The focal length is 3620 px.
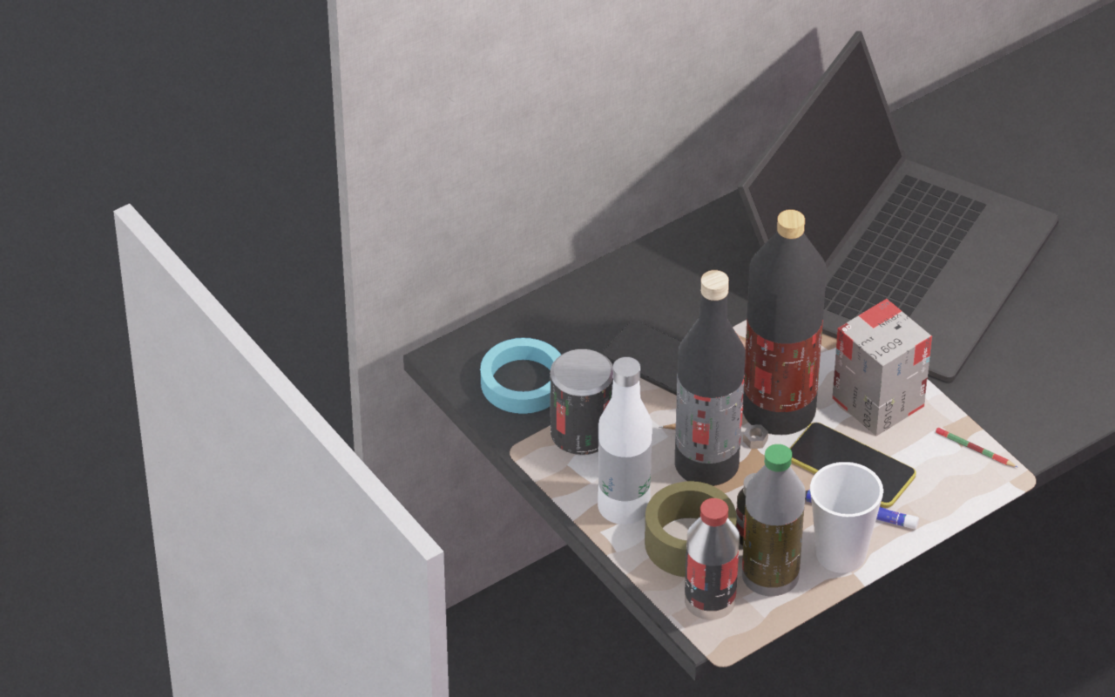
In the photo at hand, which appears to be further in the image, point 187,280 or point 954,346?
point 954,346

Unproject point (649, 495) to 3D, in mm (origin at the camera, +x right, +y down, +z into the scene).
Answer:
(106, 169, 4167)

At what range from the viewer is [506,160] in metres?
4.405

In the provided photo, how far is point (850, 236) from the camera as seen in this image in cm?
448.3

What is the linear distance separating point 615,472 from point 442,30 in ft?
1.808

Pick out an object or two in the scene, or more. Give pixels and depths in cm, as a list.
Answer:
- box (881, 367): 418.1 cm
- pencil (974, 447): 424.5 cm

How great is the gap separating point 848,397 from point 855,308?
0.161 m

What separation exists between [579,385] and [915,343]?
394 mm

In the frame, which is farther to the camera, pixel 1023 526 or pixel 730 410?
pixel 1023 526

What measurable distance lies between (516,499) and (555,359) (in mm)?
571

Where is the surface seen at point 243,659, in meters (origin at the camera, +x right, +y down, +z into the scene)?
(-0.365, 0.362, 4.214)

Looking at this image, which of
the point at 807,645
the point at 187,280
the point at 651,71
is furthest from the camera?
the point at 807,645

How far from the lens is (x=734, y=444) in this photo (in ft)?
13.715

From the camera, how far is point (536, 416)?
14.073ft

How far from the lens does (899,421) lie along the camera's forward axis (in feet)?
14.039

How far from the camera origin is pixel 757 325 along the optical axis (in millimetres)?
4156

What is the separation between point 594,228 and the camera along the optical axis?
15.075 ft

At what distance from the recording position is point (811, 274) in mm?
4101
